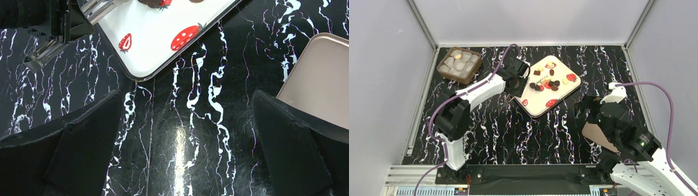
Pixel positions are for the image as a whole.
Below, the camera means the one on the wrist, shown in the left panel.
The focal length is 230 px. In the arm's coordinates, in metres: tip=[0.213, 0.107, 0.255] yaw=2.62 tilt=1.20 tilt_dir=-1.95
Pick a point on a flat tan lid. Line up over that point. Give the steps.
Flat tan lid: pixel (332, 81)
Spot straight below the gripper: (240, 121)
Gap right in the image ≈ 0.141 m
Gap up in the image ≈ 0.053 m
Image right, in the arm's axes = (cos(yaw), sin(yaw)) = (cos(2.62), sin(2.62)) = (-0.867, 0.498)
Image up, in the arm's axes = (-sin(yaw), cos(yaw)) = (-0.498, -0.867)
Move = gap right * image right + gap up * image up = 0.141 * (-0.867, 0.498) + 0.053 * (-0.498, -0.867) = (-0.149, 0.024) m
Goal = tip + move = (0.213, 0.107) + (-0.149, 0.024) = (0.064, 0.131) m
Distance to move = sqrt((-0.149)^2 + 0.024^2) = 0.151 m
Lined up to begin with (within 0.02 m)? 0.151 >= 0.02, so no
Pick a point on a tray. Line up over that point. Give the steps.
Tray: pixel (152, 41)
Spot straight below the gripper: (240, 121)
Gap right in the image ≈ -0.161 m
Gap up in the image ≈ 0.161 m
Image right, in the arm's axes = (cos(yaw), sin(yaw)) = (cos(2.62), sin(2.62)) = (-0.867, 0.498)
Image up, in the arm's axes = (-sin(yaw), cos(yaw)) = (-0.498, -0.867)
Move = gap right * image right + gap up * image up = -0.161 * (-0.867, 0.498) + 0.161 * (-0.498, -0.867) = (0.059, -0.220) m
Goal = tip + move = (0.213, 0.107) + (0.059, -0.220) = (0.272, -0.113) m
Distance to move = sqrt(0.059^2 + (-0.220)^2) = 0.228 m
Lined up to begin with (within 0.02 m)? 0.228 >= 0.02, so no
